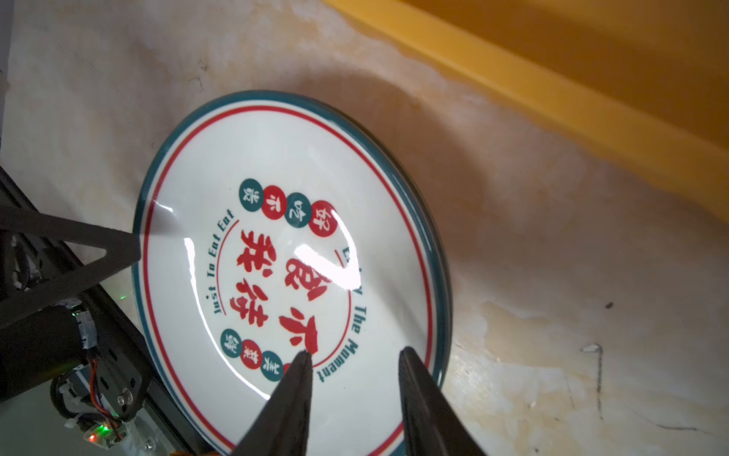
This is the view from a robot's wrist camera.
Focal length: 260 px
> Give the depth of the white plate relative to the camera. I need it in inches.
about 5.8 inches
